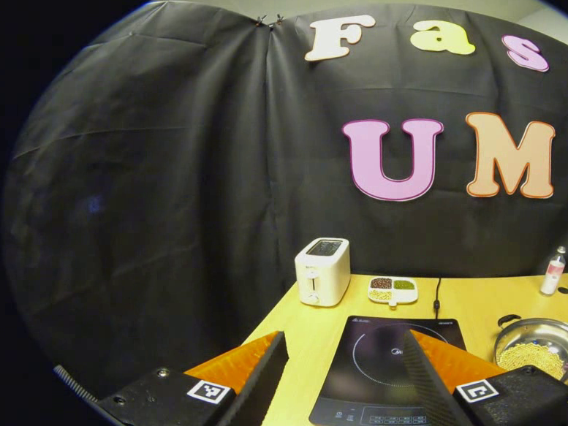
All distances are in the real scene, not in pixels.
the spot at 479,166 to the spot at 196,226 dist:
0.858 m
the spot at 310,218 to the spot at 388,183 dist:
0.303 m
the spot at 397,74 to the spot at 244,140 dist:
0.574 m
the spot at 244,140 vs the spot at 388,183 farther:
the spot at 244,140
lens-to-spot at 397,74 distance:
0.577 m
nearer to lens (the spot at 196,226 / the spot at 330,213):
the spot at 196,226
